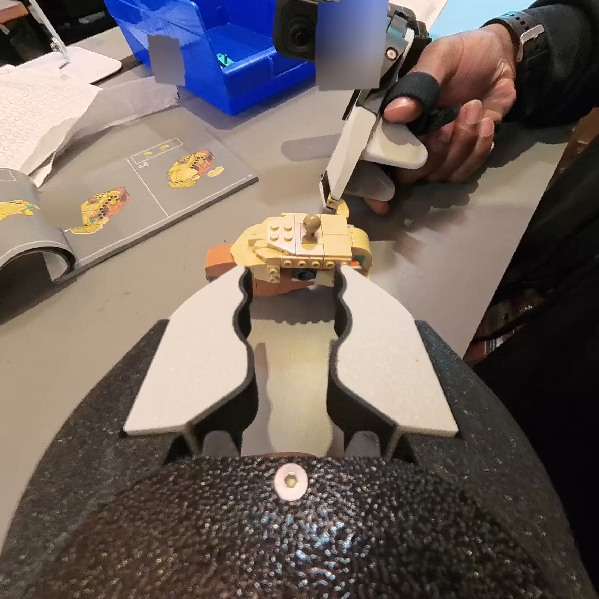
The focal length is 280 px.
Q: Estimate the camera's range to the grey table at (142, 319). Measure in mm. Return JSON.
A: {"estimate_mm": 204}
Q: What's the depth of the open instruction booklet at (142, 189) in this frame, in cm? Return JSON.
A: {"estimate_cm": 26.9}
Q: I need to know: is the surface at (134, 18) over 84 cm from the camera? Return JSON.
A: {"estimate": false}
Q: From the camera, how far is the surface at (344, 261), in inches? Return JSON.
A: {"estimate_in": 6.2}
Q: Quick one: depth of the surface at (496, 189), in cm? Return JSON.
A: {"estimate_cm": 25.4}
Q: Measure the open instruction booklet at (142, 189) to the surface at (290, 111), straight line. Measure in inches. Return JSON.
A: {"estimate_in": 7.8}
